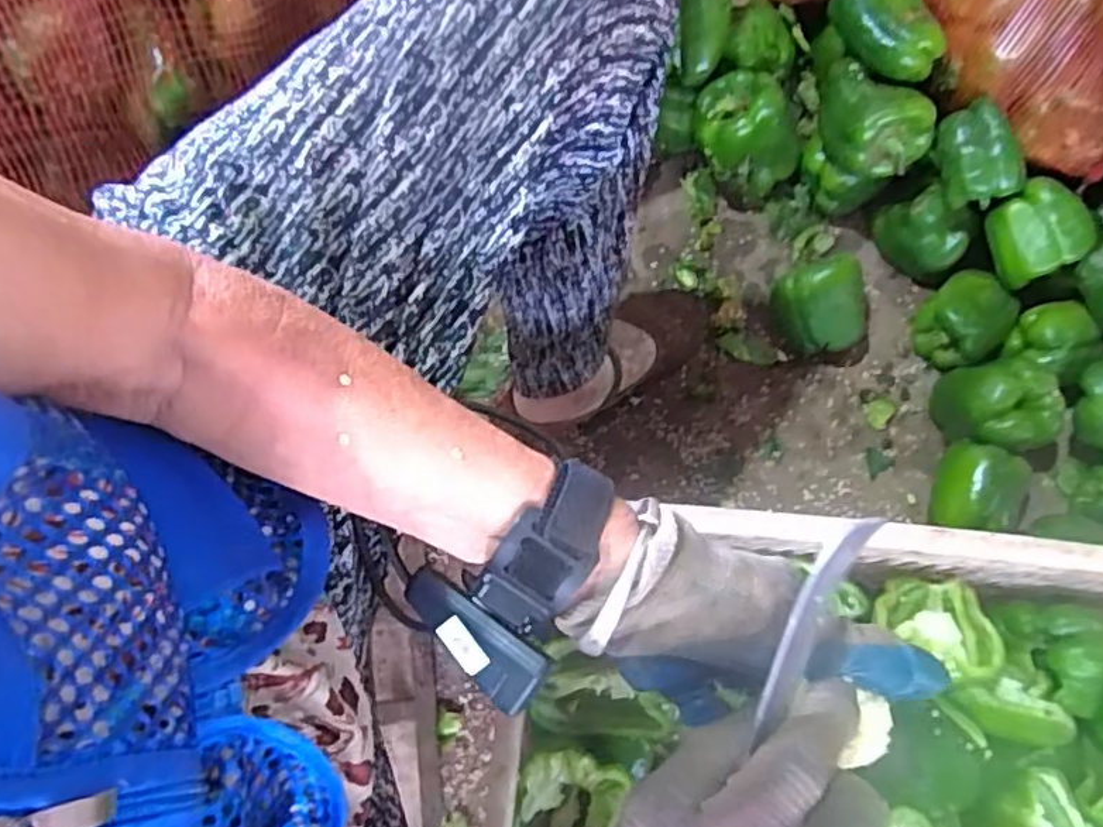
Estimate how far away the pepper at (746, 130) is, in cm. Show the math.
Endpoints: (746, 69), (746, 205)
Physical span: about 13.4 cm
Span in pixels = 205 - 69 = 136 px
Focal length: about 820 px
Distance = focal length * physical span / span in pixels = 820 * 13.4 / 136 = 80.8 cm
